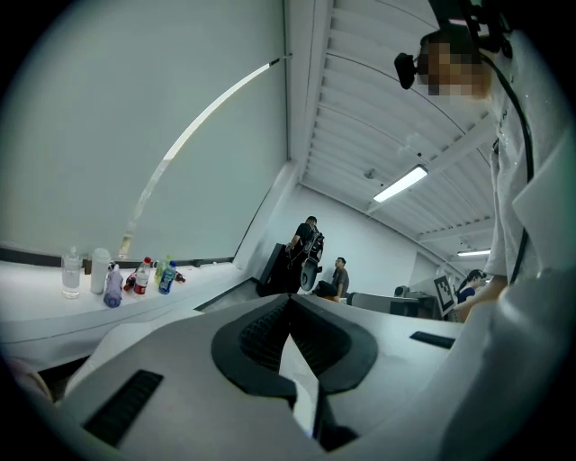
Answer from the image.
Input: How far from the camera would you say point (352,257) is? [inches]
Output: 135.9 in
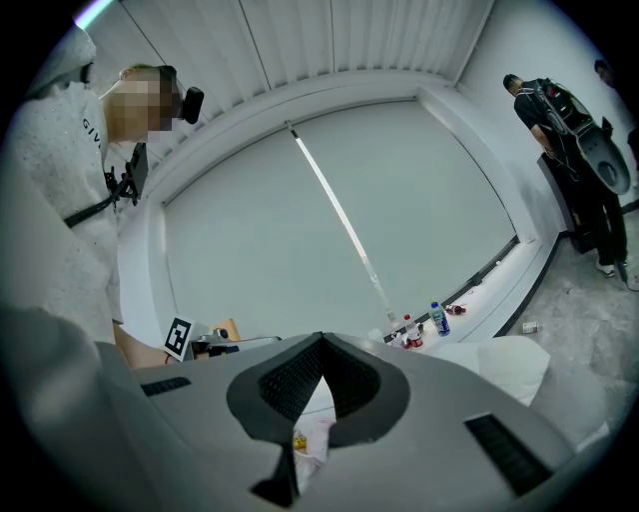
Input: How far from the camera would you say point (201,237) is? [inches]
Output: 48.4 in
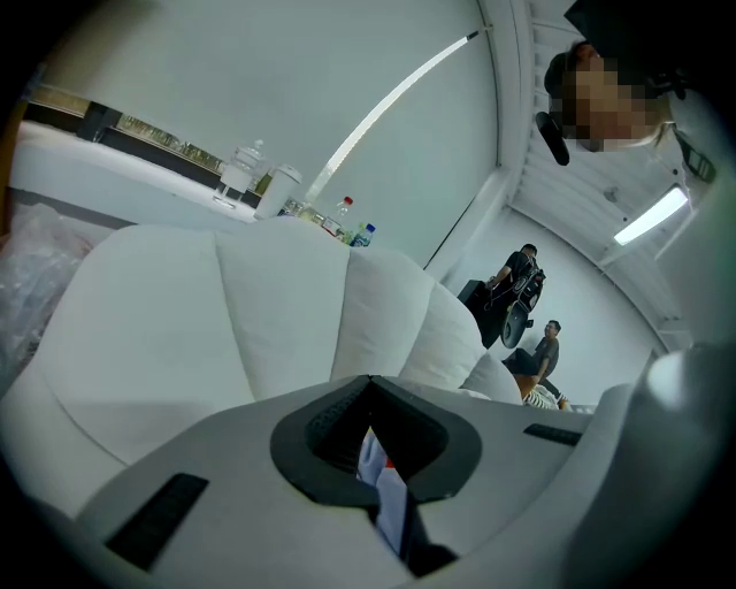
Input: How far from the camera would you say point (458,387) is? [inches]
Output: 15.3 in
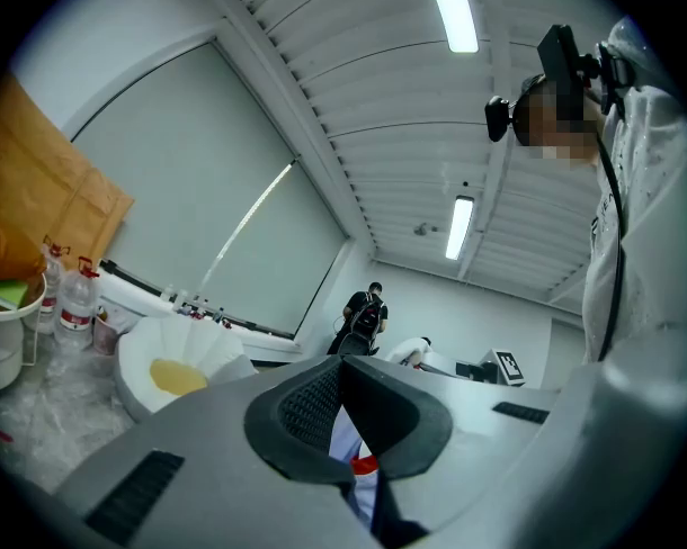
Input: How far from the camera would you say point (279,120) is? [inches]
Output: 62.5 in
